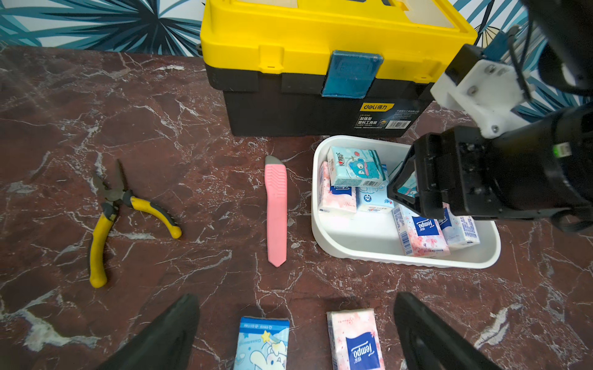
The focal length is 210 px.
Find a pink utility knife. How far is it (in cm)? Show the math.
Pixel: (276, 178)
Endpoints: (275, 158), (275, 266)
Size in the image = 266 - 158 = 108 px
Actual size ≈ 15.2 cm
Distance = focal length × actual size / size in the image = 210 × 15.2 / 108 = 29.6 cm
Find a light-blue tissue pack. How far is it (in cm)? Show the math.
Pixel: (262, 344)
Endpoints: (237, 343), (287, 346)
Size in the image = √((287 - 237)² + (346 - 343)²) = 50 px
Actual size ≈ 5.0 cm
Distance = focal length × actual size / size in the image = 210 × 5.0 / 50 = 21.0 cm
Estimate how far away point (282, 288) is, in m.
0.26
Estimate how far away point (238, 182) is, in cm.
32.0
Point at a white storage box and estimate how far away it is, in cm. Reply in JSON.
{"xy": [361, 238], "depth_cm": 30.2}
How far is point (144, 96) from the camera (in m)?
0.37
